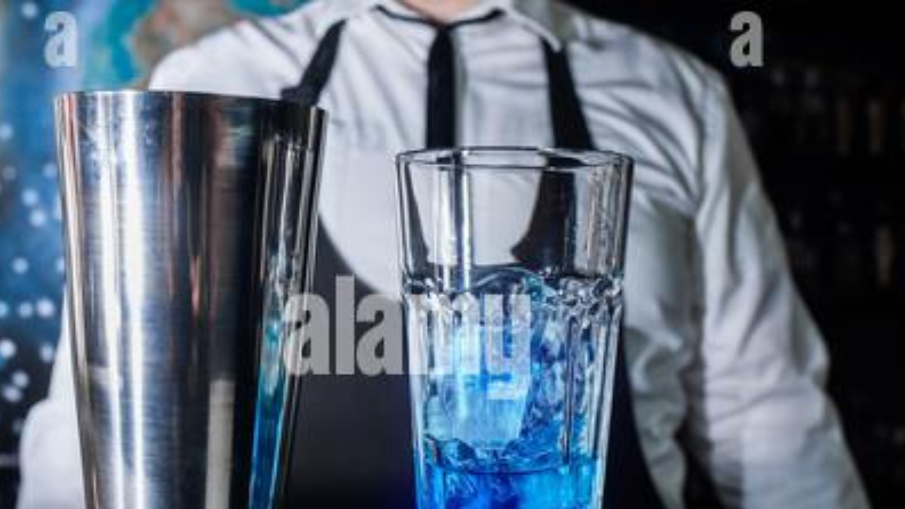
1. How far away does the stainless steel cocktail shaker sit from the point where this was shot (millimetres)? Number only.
553
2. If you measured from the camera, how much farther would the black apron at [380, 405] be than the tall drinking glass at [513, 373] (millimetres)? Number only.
742
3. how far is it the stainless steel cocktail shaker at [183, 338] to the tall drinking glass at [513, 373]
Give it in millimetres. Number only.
105
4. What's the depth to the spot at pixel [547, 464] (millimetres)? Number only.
561
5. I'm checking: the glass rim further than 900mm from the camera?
no
